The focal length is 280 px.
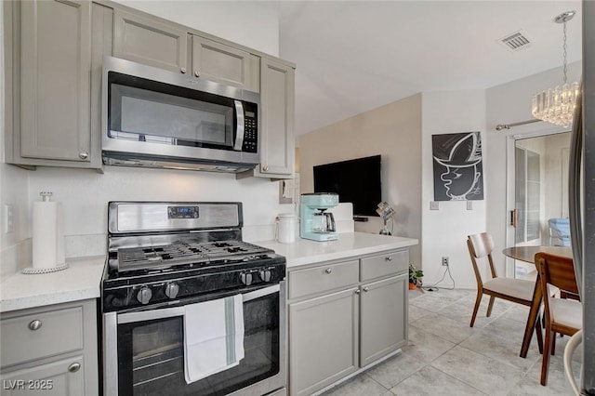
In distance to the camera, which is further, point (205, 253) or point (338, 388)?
point (338, 388)

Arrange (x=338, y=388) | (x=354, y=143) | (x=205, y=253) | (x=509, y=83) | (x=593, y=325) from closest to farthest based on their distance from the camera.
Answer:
1. (x=593, y=325)
2. (x=205, y=253)
3. (x=338, y=388)
4. (x=509, y=83)
5. (x=354, y=143)

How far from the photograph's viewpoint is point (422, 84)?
12.4 feet

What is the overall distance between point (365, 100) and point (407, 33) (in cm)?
180

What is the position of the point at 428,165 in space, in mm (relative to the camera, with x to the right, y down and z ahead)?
(1856, -456, 3982)

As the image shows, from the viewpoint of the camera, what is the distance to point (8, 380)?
0.94m

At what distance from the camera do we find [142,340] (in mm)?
1157

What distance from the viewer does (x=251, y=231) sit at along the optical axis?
6.98 ft

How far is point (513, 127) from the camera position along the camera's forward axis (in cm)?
356

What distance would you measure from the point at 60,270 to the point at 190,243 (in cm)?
64

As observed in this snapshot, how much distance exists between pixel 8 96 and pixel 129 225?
0.79 meters

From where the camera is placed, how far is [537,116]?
263 centimetres

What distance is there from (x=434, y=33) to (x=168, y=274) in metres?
3.03

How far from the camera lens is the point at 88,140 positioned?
54.3 inches

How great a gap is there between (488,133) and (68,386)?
468cm

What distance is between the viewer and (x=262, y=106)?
6.29 ft

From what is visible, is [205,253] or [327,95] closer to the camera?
[205,253]

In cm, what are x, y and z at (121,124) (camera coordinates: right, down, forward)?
(-87, -36, 138)

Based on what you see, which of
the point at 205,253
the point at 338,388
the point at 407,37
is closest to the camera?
the point at 205,253

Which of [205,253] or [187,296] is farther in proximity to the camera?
[205,253]

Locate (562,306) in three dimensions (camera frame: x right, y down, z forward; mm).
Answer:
(1896, 773, 2002)

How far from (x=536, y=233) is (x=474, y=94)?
204 centimetres

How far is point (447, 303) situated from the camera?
11.0 feet
